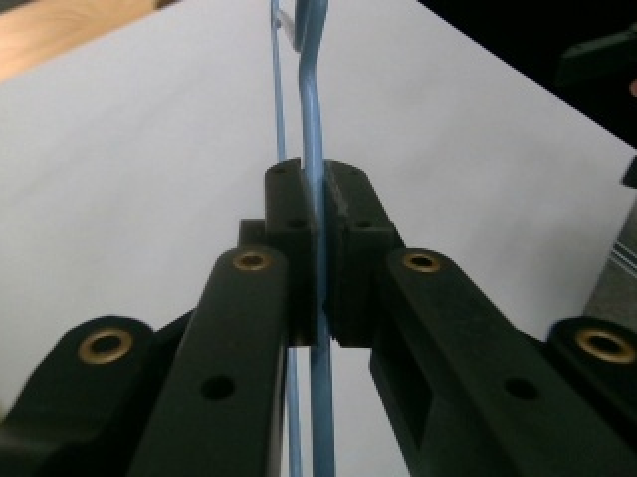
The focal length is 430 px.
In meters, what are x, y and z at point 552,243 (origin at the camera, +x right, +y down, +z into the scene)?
(0.220, 0.005, 0.425)

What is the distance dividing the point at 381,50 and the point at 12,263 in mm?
420

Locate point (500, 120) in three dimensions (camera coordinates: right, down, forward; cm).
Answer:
(20.0, -13.1, 49.1)

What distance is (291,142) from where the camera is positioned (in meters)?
0.397

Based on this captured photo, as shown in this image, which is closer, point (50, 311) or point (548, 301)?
point (50, 311)

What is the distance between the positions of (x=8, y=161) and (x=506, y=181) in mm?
446

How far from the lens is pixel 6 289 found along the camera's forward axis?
0.892 feet

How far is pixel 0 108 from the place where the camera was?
33.1cm

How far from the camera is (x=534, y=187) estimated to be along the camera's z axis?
0.455 m

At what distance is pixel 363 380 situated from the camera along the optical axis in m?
0.312

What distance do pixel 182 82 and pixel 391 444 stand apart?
350 millimetres

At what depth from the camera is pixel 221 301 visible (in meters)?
0.068

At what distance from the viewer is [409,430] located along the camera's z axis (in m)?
0.076

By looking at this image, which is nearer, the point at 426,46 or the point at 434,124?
the point at 434,124

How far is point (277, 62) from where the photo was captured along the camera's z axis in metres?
0.434

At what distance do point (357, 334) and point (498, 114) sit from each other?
0.473 m

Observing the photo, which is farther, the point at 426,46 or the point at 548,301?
the point at 426,46
